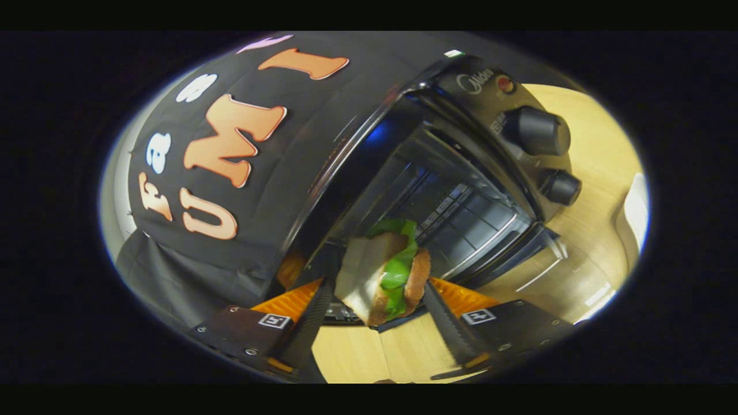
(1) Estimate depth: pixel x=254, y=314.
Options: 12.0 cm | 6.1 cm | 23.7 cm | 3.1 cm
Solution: 6.1 cm
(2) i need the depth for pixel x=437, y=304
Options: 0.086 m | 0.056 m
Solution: 0.086 m
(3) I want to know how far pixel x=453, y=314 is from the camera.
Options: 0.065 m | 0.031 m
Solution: 0.065 m
